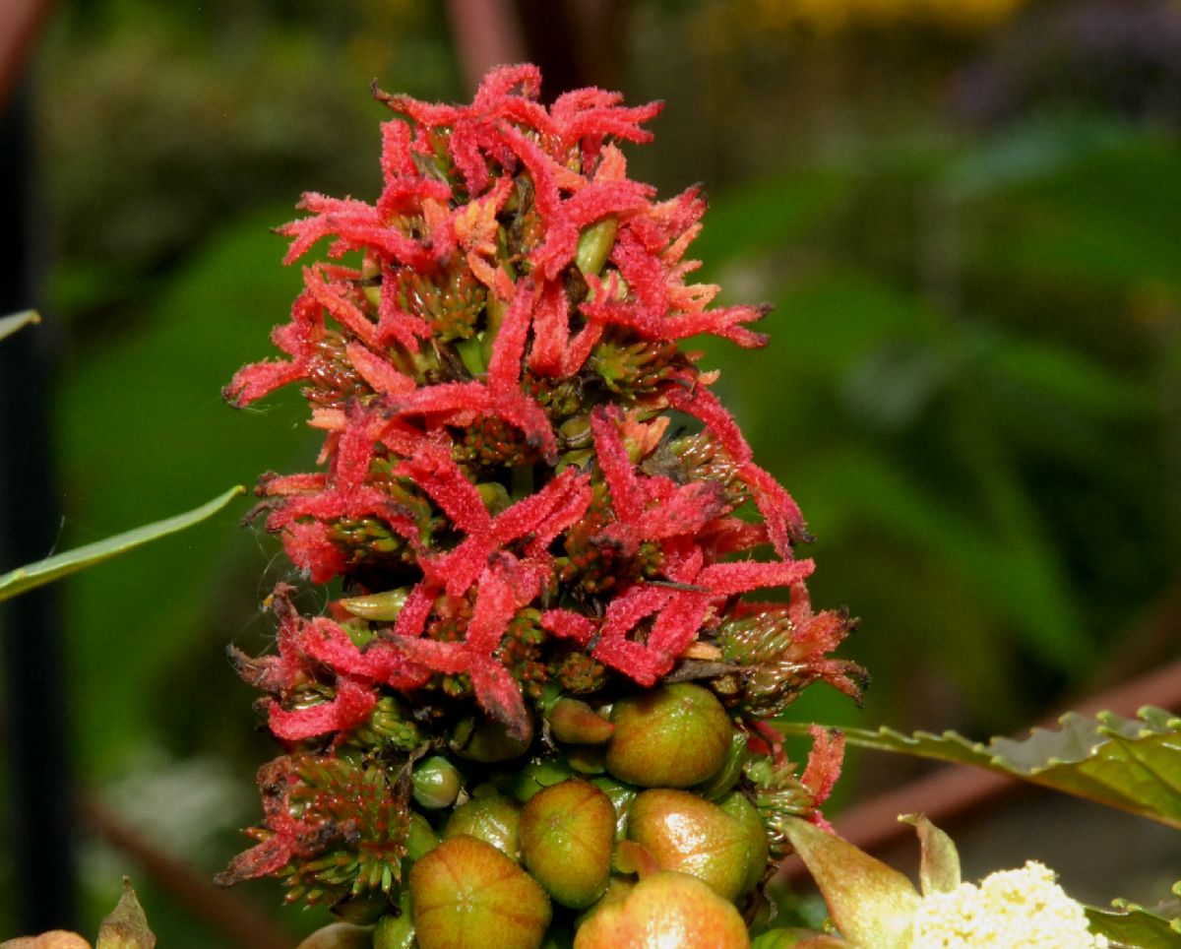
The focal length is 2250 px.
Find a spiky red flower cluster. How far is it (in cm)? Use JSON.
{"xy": [521, 432], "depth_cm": 16.3}
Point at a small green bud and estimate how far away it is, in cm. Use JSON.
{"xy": [751, 836], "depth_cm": 16.0}
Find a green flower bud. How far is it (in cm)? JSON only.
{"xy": [569, 842], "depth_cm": 15.5}
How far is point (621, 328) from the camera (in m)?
0.166
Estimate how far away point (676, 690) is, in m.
0.160
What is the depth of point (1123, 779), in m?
0.175
